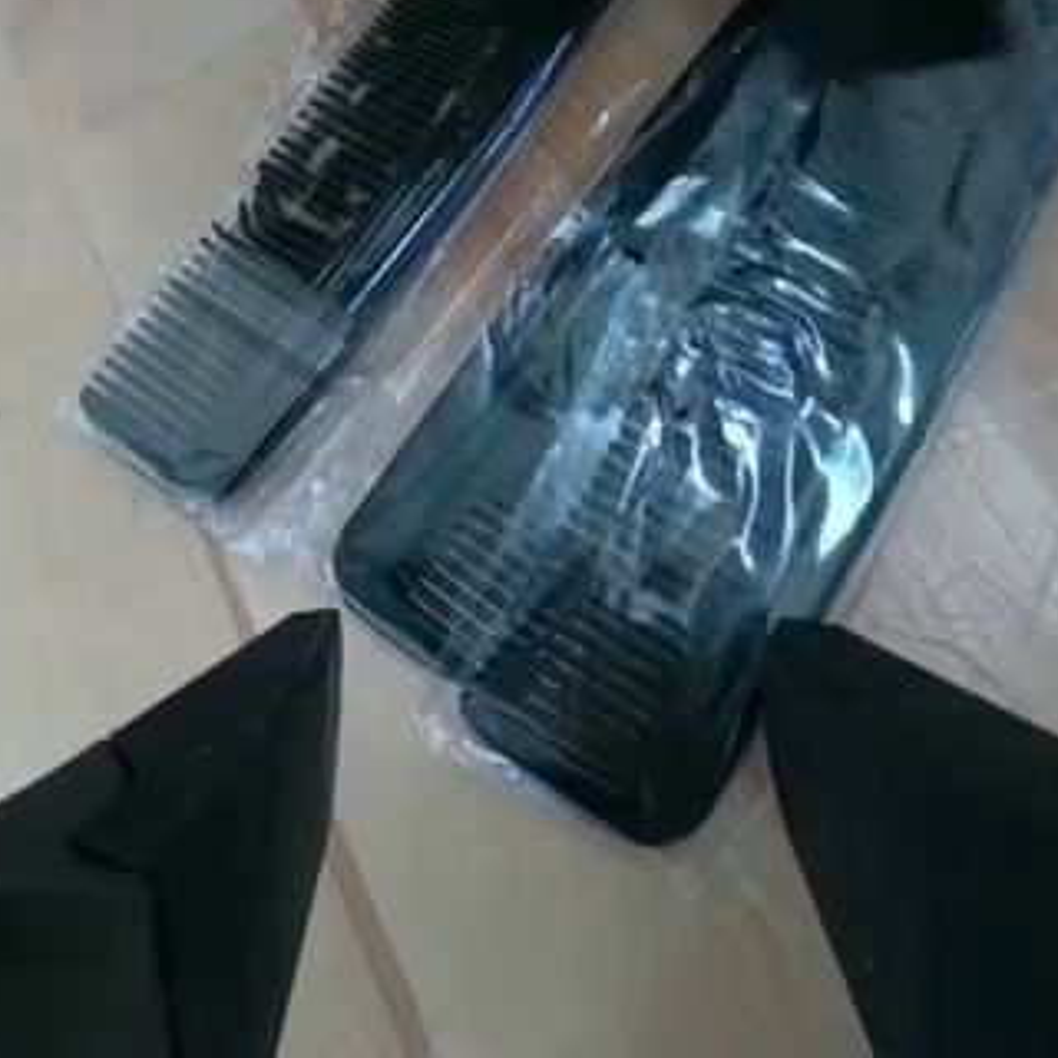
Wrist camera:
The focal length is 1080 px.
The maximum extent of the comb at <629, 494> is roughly 10.3 centimetres.
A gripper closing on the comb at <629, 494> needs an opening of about 4.8 centimetres.
